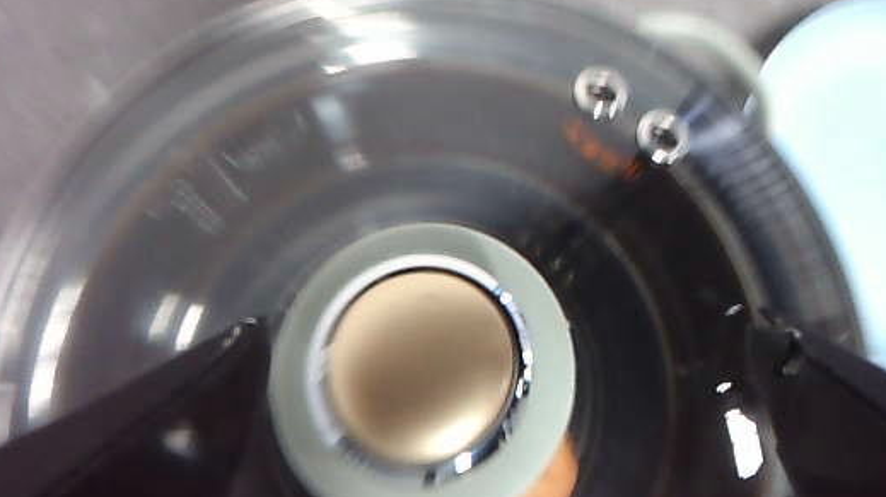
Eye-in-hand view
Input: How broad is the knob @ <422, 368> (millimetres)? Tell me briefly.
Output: The real-world width of the knob @ <422, 368> is close to 40 millimetres.
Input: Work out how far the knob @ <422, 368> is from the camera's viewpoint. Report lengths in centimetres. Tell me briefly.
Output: Relative to the camera, the knob @ <422, 368> sits at a depth of 16.2 centimetres.
